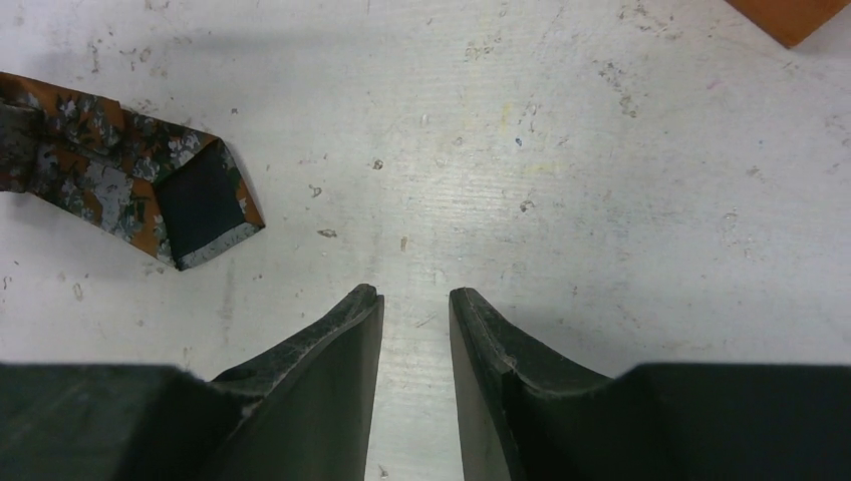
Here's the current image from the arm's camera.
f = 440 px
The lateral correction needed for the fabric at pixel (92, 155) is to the left.
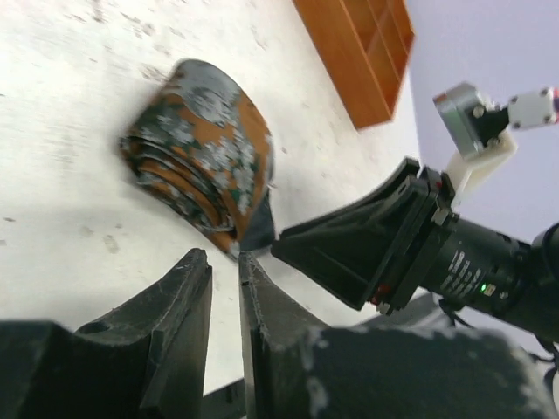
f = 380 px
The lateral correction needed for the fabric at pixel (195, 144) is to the left.
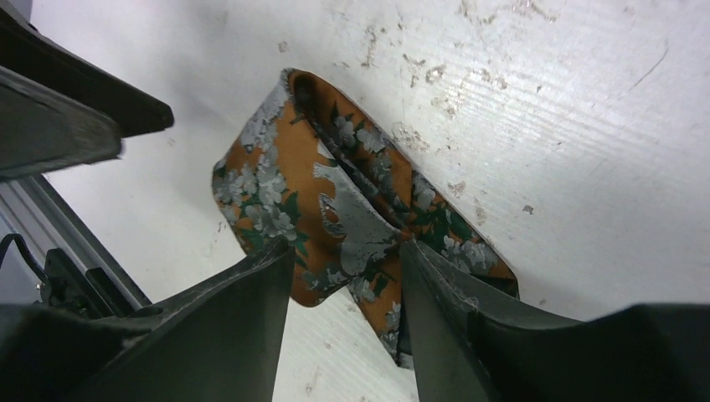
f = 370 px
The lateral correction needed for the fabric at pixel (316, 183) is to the left.
